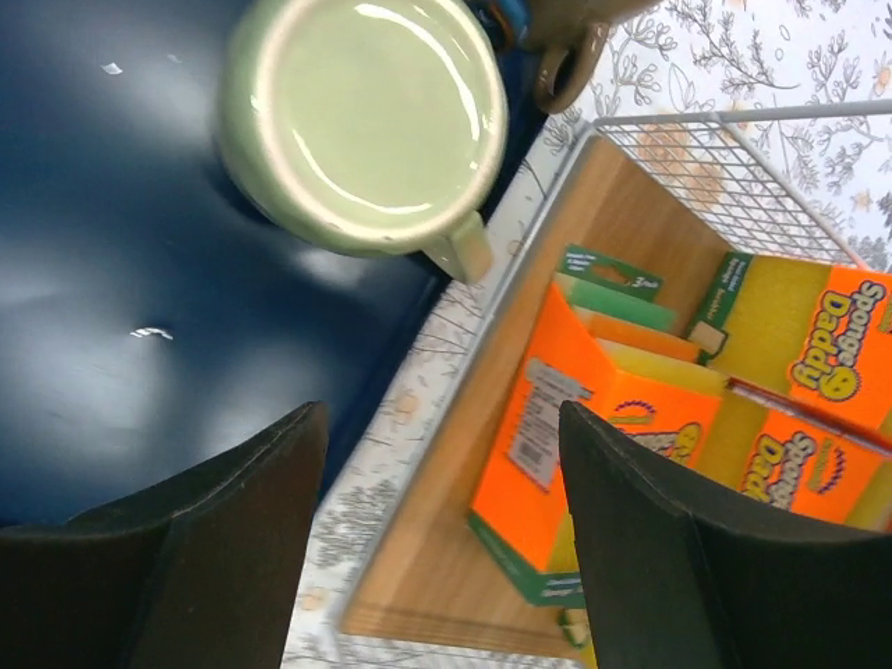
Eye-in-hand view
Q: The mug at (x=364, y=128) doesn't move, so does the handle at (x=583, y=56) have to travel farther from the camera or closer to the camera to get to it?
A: closer
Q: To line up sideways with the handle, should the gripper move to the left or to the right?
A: right
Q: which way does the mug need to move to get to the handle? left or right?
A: right
